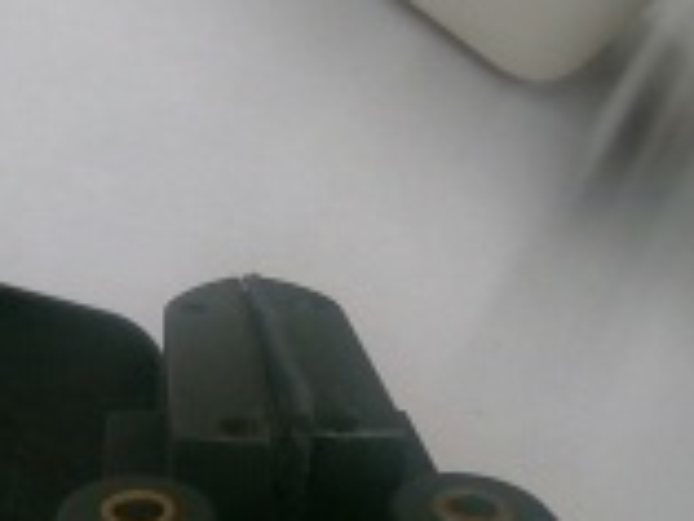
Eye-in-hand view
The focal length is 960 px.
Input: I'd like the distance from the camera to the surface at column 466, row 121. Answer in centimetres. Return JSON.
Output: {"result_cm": 27.0}
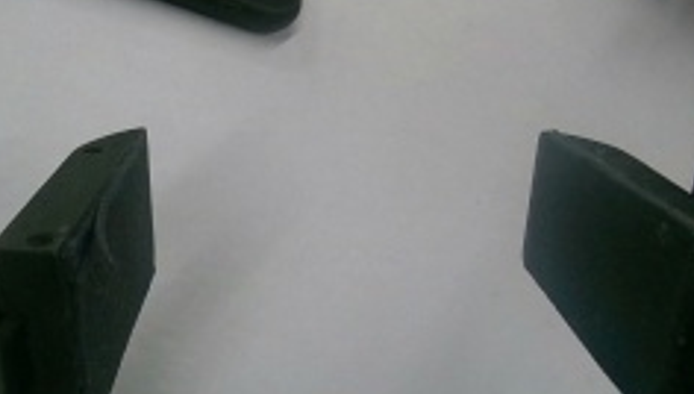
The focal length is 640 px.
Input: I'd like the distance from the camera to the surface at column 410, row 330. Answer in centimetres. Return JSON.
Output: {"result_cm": 17.1}
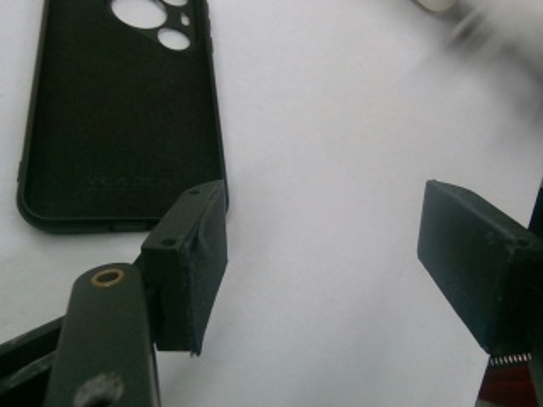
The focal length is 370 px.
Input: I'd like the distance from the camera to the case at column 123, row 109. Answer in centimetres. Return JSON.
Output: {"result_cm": 17.5}
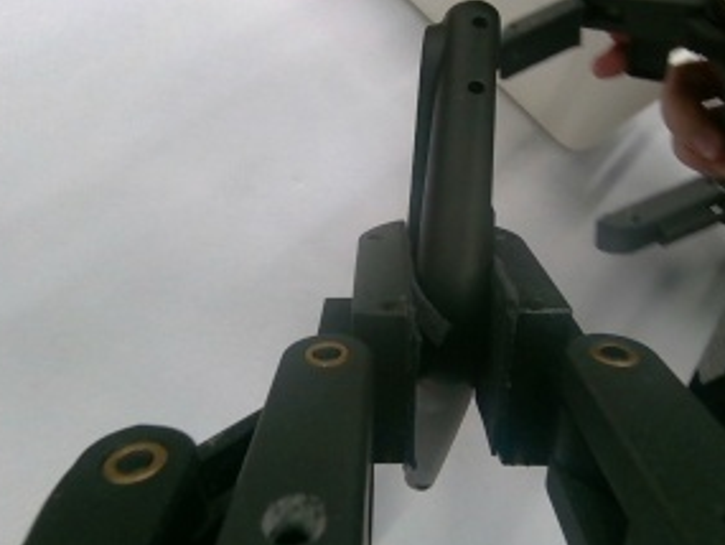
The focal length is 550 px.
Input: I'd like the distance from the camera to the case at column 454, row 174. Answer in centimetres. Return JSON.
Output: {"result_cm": 9.4}
